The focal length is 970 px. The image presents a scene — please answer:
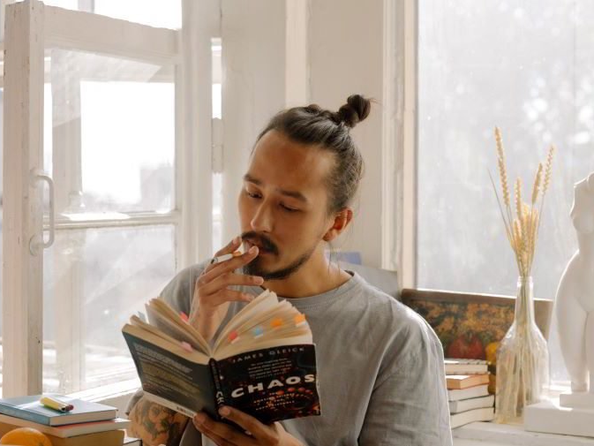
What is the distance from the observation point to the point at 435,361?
197 cm

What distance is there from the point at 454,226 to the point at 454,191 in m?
0.11

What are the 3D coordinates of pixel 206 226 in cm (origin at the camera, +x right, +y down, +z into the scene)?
(-28, 1, 298)

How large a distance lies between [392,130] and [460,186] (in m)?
0.27

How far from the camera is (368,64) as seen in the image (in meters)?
2.95

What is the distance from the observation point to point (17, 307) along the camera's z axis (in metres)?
2.36

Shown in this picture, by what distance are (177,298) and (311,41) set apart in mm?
1275

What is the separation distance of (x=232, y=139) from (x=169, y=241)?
39 centimetres

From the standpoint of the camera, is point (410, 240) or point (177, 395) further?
point (410, 240)

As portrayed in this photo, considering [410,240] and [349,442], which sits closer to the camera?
[349,442]

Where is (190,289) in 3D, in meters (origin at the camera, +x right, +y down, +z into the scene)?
(-0.22, 0.14, 2.02)

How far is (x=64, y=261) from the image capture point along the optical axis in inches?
99.2

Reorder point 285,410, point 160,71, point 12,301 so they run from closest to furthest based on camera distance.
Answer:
point 285,410 < point 12,301 < point 160,71

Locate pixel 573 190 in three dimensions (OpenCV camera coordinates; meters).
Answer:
(0.80, -0.09, 2.83)

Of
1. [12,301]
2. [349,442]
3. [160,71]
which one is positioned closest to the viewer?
[349,442]

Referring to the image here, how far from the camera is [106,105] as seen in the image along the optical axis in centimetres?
266

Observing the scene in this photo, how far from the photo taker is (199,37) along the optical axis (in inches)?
116

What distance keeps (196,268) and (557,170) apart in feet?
4.18

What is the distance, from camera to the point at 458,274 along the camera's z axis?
9.80ft

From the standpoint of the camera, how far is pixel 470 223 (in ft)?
9.73

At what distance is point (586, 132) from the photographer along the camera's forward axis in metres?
2.79

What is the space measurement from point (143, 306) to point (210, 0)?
97 cm

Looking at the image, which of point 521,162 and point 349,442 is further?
point 521,162
